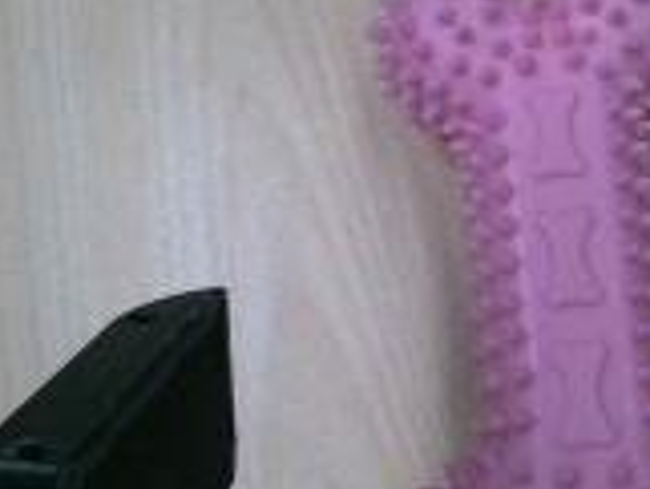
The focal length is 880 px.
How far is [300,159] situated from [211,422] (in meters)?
0.091

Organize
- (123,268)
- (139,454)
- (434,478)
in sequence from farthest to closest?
(123,268), (434,478), (139,454)

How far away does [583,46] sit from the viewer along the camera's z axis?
0.456 ft

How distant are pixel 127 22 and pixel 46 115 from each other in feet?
0.084

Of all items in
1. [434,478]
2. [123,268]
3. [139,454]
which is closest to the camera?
[139,454]

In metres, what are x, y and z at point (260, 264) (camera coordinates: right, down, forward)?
(-0.012, 0.004, 0.170)

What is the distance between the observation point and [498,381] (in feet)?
0.422

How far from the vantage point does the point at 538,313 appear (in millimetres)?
127

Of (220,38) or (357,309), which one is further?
(220,38)

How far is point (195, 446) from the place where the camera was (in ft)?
0.285

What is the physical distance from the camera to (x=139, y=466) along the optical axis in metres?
0.076

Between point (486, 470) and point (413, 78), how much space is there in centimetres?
6.5

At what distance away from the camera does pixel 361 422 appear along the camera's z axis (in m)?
0.157

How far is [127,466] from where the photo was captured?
74 mm

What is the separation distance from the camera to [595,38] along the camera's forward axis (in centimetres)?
13.9

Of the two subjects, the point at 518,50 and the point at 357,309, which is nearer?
the point at 518,50

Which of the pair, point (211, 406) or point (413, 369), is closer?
point (211, 406)

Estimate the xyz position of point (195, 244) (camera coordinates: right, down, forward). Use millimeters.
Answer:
(-24, 0, 175)

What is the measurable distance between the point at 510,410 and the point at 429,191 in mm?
53

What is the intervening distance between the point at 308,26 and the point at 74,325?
0.075 metres

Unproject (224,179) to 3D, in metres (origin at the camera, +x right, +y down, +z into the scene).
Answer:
(-0.019, -0.013, 0.177)

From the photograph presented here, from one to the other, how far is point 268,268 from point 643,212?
0.071m

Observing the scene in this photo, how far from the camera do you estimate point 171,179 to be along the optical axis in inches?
7.09
